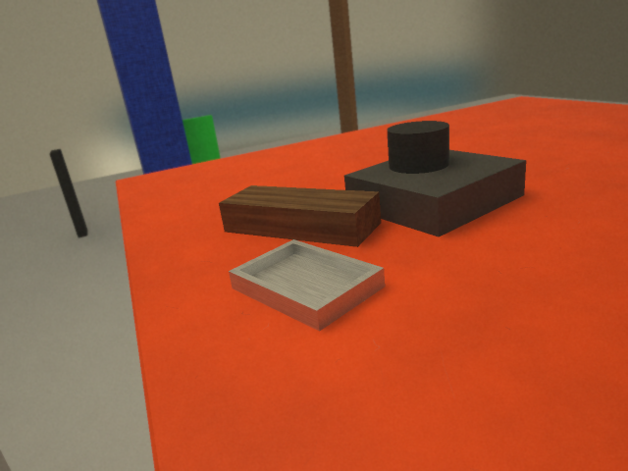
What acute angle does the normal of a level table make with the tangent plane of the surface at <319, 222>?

0°

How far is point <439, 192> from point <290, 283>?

0.13 meters

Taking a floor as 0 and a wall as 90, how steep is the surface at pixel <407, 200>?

90°

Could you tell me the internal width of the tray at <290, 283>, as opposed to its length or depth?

0.05 meters

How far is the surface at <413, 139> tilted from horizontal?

90°

